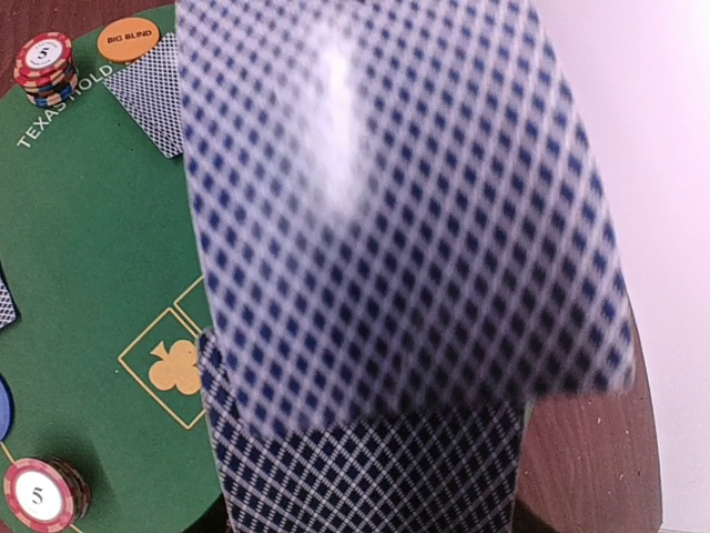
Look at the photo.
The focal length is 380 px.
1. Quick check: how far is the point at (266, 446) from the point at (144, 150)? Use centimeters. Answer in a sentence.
The point at (144, 150) lies at a distance from the point at (266, 446) of about 22 centimeters.
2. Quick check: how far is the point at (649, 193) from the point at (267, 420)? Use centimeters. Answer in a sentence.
The point at (267, 420) lies at a distance from the point at (649, 193) of about 52 centimeters.
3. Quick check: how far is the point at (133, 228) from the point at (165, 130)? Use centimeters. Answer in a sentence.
The point at (165, 130) lies at a distance from the point at (133, 228) of about 7 centimeters.
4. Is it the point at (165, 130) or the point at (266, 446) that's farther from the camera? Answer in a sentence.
Of the point at (165, 130) and the point at (266, 446), the one sitting further away is the point at (165, 130).
